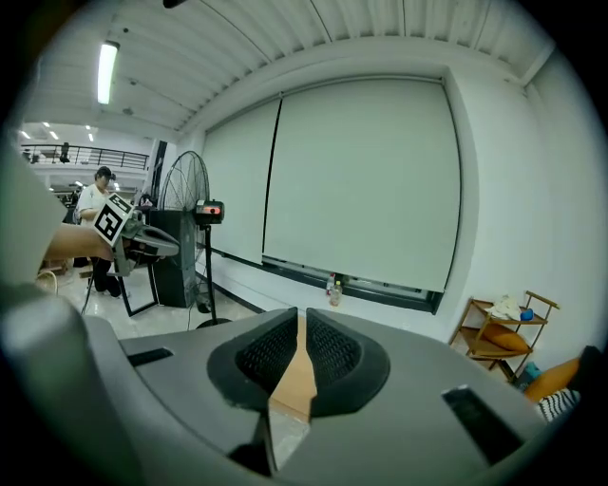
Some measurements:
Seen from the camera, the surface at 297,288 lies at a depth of 1.4 m.
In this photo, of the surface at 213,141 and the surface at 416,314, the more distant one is the surface at 213,141.
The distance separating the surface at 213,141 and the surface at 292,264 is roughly 2.4 m.
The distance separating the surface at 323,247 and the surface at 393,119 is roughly 1.3 m.
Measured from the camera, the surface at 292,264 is 1.6 m away.
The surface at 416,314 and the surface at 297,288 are 1.1 m apart.
